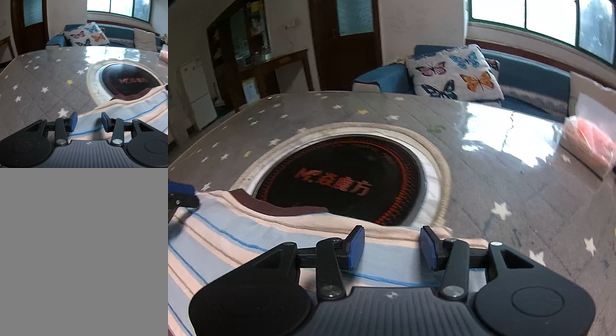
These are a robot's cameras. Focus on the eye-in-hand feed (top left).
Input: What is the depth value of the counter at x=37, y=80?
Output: About 295 millimeters.
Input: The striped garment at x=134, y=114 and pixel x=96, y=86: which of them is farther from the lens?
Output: Farther: pixel x=96, y=86
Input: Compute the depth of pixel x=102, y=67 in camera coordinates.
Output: 353 millimeters from the camera.
